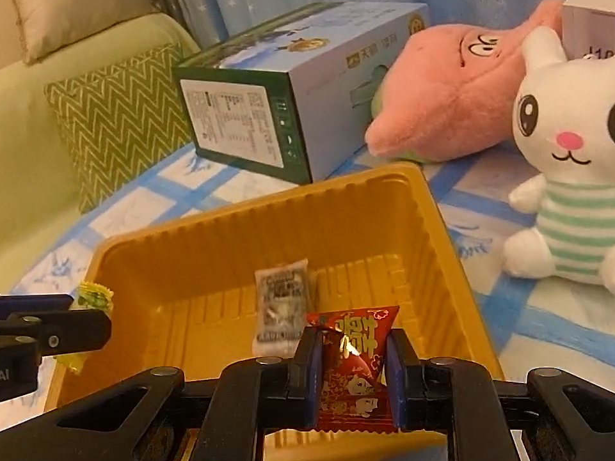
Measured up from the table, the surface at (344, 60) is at 107 millimeters.
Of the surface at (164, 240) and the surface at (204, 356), the surface at (204, 356) is lower.
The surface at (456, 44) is 119 millimeters above the table.
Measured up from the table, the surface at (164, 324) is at 0 millimeters.
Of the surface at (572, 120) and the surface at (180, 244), the surface at (572, 120) is higher.
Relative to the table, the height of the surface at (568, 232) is 50 millimeters.
